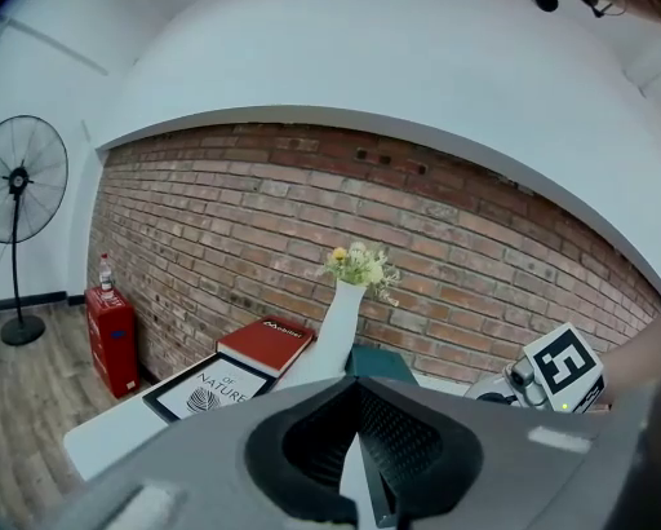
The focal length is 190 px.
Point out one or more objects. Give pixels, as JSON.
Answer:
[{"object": "standing fan", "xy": [16, 195]}]

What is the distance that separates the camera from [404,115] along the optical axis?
0.422 m

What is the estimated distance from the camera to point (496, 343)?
0.470 meters

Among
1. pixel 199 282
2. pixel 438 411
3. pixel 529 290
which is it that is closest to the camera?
pixel 438 411

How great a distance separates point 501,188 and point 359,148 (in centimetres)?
48.3

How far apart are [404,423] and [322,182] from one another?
65.4cm

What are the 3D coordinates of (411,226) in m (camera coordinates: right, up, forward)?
(0.239, 0.118, 0.550)

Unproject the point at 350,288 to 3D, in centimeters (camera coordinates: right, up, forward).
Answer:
(4.7, -5.6, 45.6)

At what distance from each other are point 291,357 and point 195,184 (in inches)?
32.79

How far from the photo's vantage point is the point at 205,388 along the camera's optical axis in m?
0.283

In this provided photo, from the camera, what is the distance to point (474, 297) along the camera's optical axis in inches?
19.57

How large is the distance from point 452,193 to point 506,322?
45.3cm

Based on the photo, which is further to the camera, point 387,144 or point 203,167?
point 203,167

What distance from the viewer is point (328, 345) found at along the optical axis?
1.504 ft

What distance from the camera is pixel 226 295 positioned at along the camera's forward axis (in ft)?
2.303

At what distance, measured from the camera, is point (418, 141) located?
1.615 feet

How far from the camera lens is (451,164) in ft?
1.709
